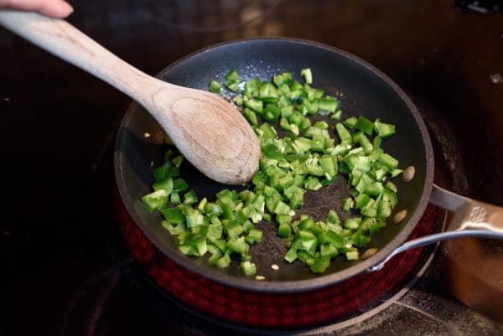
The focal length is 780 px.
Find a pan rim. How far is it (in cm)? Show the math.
Location: (287, 283)
Edges: (129, 210), (433, 170)
Span in the image = √((433 − 129)² + (210 − 170)²) = 307 px
Real span ≈ 17.8 cm
Depth = focal length × real span / span in the image = 780 × 17.8 / 307 = 45.2 cm
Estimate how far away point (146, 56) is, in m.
0.652
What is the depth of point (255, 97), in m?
0.593
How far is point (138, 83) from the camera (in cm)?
48.9
